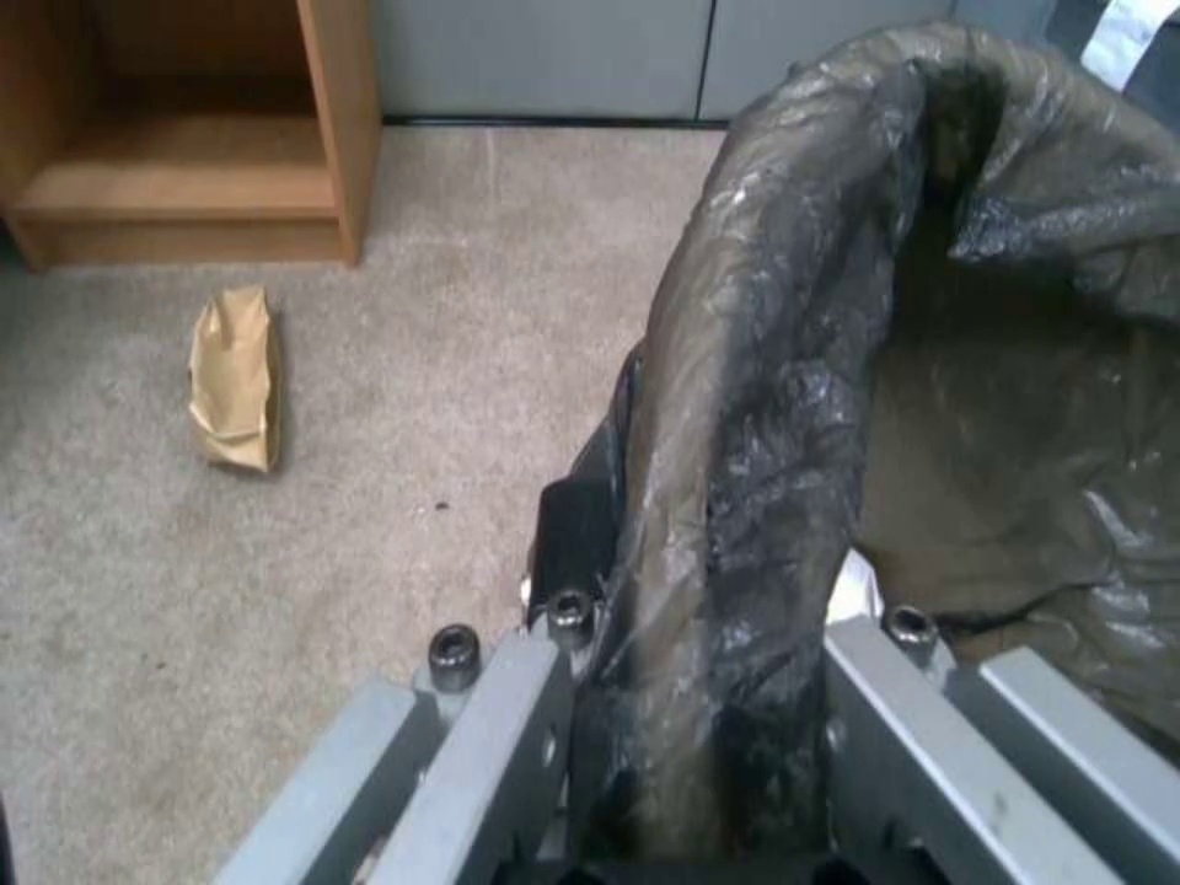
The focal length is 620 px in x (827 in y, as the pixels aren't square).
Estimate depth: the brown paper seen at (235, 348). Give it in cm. 69.4 centimeters.
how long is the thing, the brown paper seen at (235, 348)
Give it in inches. 7.5 inches.
